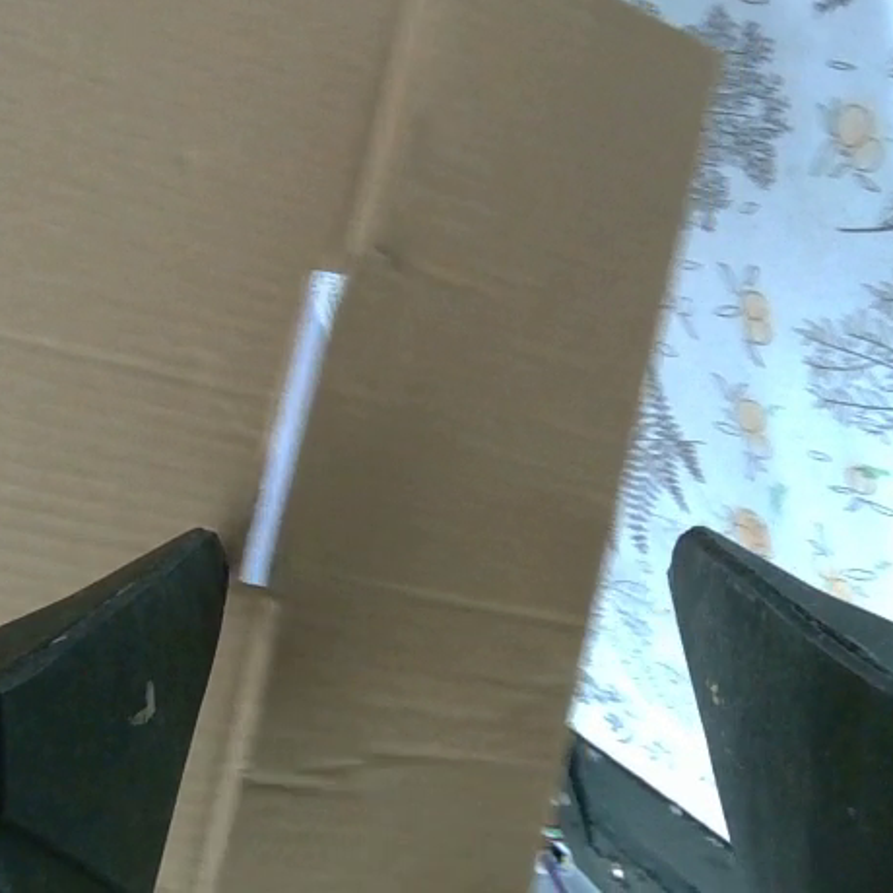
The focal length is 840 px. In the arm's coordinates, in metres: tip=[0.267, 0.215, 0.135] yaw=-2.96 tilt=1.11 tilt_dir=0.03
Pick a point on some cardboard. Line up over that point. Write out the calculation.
Cardboard: pixel (0, 179)
Where the gripper would land: (570, 492)
Offset right in the image ~ -0.061 m
Offset up in the image ~ 0.053 m
Image right, in the arm's axes = (cos(yaw), sin(yaw)) = (cos(-2.96), sin(-2.96)) = (-0.984, -0.181)
Image up, in the arm's axes = (-sin(yaw), cos(yaw)) = (0.181, -0.984)
Move = offset right * image right + offset up * image up = -0.061 * (-0.984, -0.181) + 0.053 * (0.181, -0.984) = (0.070, -0.041) m
Target = tip + move = (0.267, 0.215) + (0.070, -0.041) = (0.337, 0.174) m
Distance to move = sqrt(0.070**2 + (-0.041)**2) = 0.081 m
Already lined up (within 0.02 m)? 0.081 >= 0.02, so no
